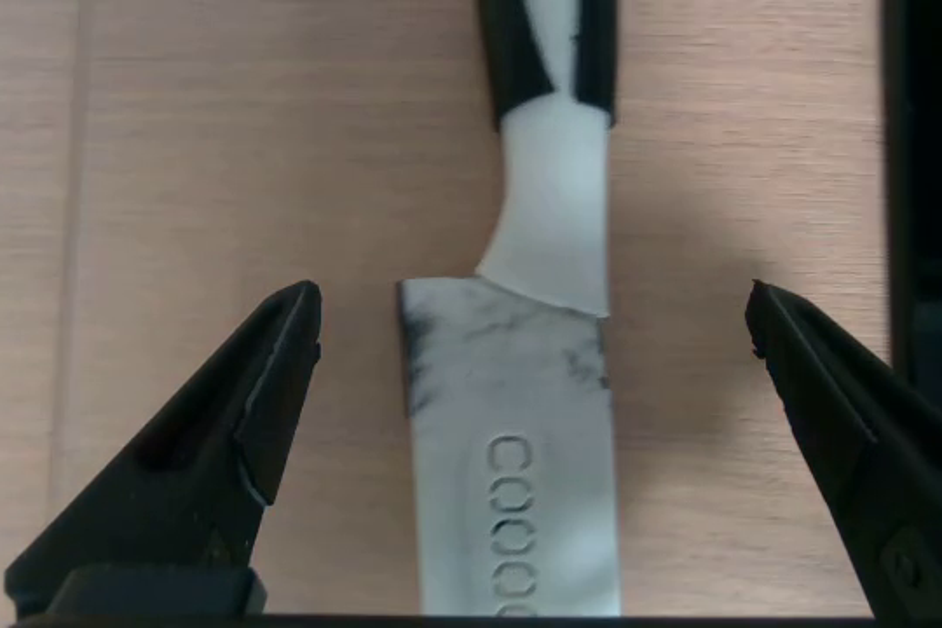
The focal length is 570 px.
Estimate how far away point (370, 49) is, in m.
0.173
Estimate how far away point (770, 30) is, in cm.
16.5
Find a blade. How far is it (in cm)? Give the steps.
Pixel: (505, 351)
Edge pixels: (414, 455), (611, 439)
Size in pixels = sqrt((611 - 414)**2 + (455 - 439)**2) = 198 px
Physical size ~ 5.1 cm
Distance = focal length * physical size / size in pixels = 570 * 5.1 / 198 = 14.7 cm
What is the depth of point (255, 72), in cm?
17.2
